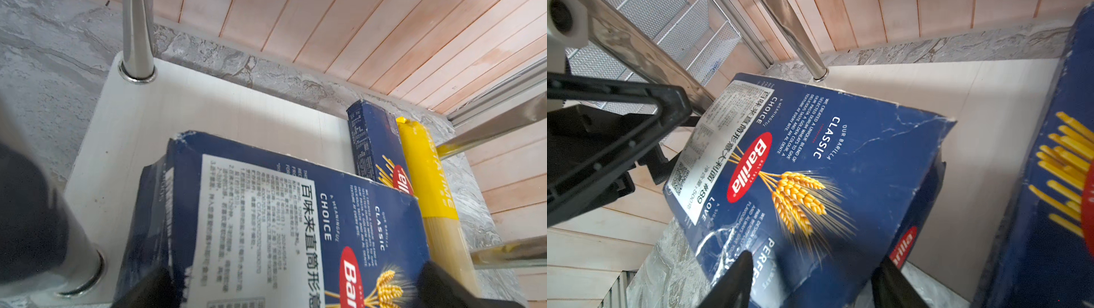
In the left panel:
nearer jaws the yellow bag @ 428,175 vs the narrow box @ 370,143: The narrow box
